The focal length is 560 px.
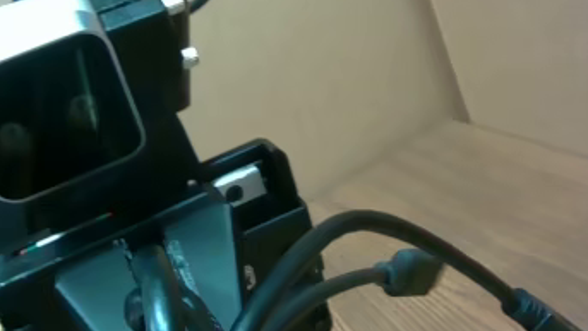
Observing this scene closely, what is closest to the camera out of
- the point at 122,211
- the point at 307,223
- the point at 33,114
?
the point at 33,114

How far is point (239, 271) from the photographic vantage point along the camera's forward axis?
13.7cm

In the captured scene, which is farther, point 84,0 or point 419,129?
point 419,129

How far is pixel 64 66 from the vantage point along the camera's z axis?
12.2 cm

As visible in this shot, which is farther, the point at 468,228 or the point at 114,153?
the point at 468,228

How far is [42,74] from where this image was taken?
0.395ft

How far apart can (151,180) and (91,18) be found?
0.060 m

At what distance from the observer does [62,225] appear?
16.7 centimetres

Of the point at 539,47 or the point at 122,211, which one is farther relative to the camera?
the point at 539,47

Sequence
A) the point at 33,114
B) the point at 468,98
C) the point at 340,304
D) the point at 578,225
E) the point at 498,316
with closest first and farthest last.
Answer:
the point at 33,114, the point at 498,316, the point at 578,225, the point at 340,304, the point at 468,98

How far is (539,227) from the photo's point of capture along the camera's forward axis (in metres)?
0.667

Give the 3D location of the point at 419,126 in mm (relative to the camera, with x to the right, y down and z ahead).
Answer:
(221, -70, 1036)

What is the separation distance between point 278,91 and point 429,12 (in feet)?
0.965

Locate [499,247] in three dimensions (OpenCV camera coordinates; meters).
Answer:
(0.233, 0.095, 0.666)

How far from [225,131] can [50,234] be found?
30.09 inches

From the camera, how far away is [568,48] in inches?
27.28

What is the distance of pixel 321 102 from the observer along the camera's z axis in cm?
97.3

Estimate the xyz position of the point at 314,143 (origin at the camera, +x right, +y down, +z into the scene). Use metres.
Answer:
(0.033, -0.038, 0.986)

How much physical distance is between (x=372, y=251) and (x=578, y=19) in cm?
36.2

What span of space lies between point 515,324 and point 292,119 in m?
0.513

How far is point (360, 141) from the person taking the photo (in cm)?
101.2

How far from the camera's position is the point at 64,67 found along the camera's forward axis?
0.400 feet

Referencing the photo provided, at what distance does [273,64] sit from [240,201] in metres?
0.771
